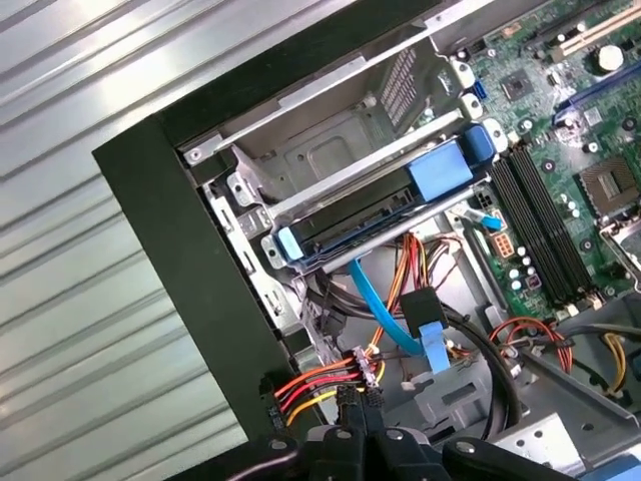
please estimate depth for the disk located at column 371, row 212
Its depth is about 20.1 cm.

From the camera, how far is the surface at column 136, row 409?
About 36.6 cm.

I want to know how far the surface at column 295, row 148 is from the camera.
Roughly 34.6 cm.

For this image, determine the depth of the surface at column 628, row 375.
The surface at column 628, row 375 sits about 34.8 cm away.

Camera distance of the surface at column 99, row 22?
Roughly 34.7 cm from the viewpoint.

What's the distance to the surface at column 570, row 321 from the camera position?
34.1 cm, roughly.

